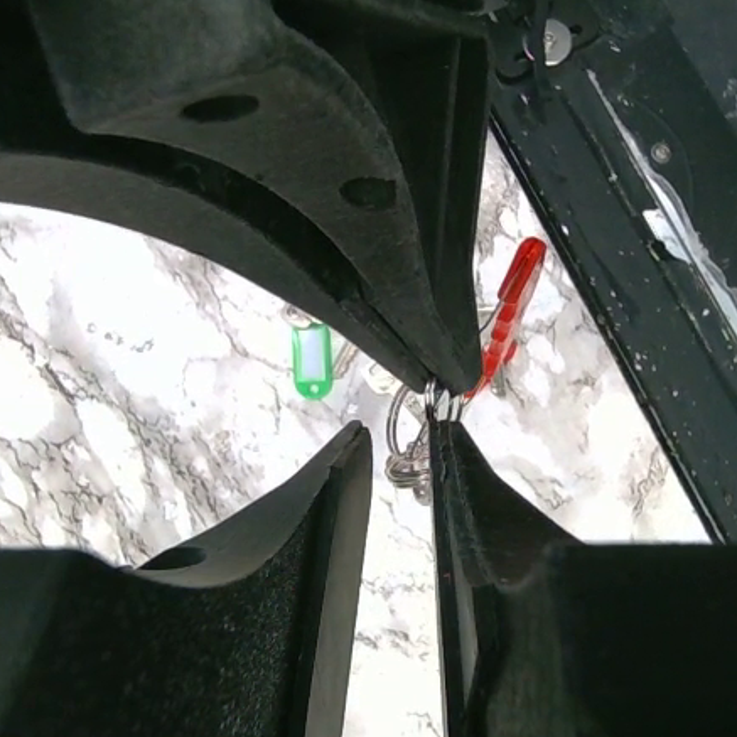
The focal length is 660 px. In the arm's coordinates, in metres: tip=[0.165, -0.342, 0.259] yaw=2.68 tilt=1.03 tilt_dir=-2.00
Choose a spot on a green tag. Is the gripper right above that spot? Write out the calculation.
Green tag: at (312, 348)
Going straight down, the gripper lands at: (442, 447)
Error right in the image ≈ -0.076 m
Error up in the image ≈ 0.059 m
Image right, in the arm's axes = (cos(yaw), sin(yaw)) = (cos(2.68), sin(2.68)) = (-0.895, 0.445)
Image up, in the arm's axes = (-sin(yaw), cos(yaw)) = (-0.445, -0.895)
Move = error right × image right + error up × image up = -0.076 × (-0.895, 0.445) + 0.059 × (-0.445, -0.895) = (0.042, -0.087) m
Goal = tip + move = (0.165, -0.342) + (0.042, -0.087) = (0.207, -0.429) m
Length of the move = √(0.042² + (-0.087)²) = 0.097 m
Lined up (within 0.02 m)? 0.097 ≥ 0.02, so no
